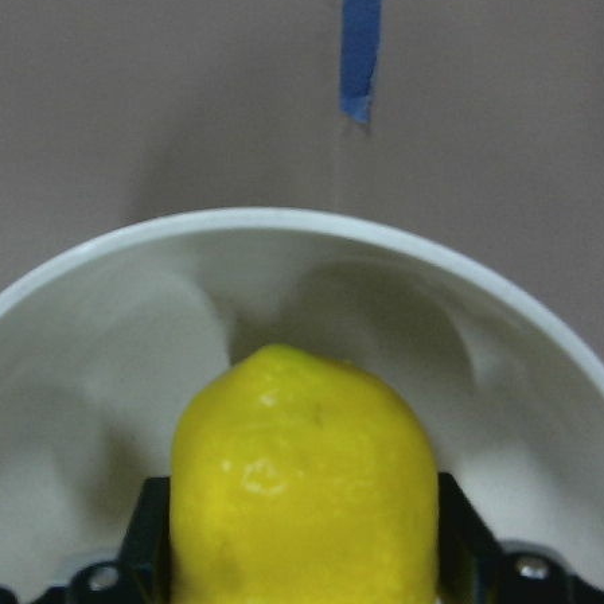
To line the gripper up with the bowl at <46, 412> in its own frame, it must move 24 millimetres up.
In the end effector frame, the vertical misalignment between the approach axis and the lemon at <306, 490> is 20 millimetres up.
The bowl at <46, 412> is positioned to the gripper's left.
